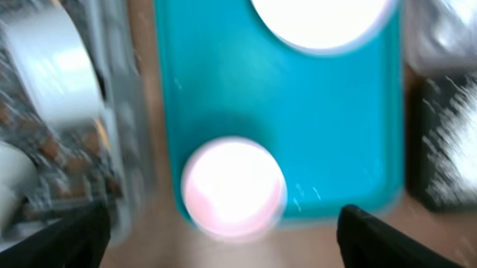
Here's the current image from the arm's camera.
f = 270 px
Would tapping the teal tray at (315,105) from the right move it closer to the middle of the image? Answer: Yes.
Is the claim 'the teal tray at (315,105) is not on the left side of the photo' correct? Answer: Yes.
